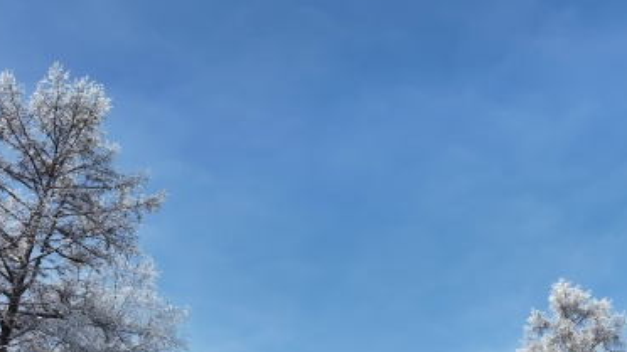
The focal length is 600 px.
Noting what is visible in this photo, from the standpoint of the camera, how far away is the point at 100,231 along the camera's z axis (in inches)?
454

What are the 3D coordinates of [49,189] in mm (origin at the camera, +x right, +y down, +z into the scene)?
(-4708, 246, 11587)

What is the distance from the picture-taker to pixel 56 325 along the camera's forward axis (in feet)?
33.8

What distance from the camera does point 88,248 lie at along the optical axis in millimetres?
11551

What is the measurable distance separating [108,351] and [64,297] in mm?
1300

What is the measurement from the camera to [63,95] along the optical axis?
38.9 feet

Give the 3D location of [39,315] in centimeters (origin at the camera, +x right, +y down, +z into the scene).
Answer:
(-449, 234, 1067)

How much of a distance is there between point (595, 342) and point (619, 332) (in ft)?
3.19

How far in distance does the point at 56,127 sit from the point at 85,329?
3.96 metres

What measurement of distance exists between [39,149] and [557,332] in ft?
50.1

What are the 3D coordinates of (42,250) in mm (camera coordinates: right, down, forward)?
(-4631, 1294, 11127)

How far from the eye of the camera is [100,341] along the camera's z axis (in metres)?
10.6

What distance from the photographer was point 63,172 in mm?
11945

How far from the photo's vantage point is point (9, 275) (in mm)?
10760

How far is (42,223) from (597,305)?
16.0m

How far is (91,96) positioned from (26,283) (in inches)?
142

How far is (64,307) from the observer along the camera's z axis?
34.9 feet

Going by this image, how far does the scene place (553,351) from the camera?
57.3 ft
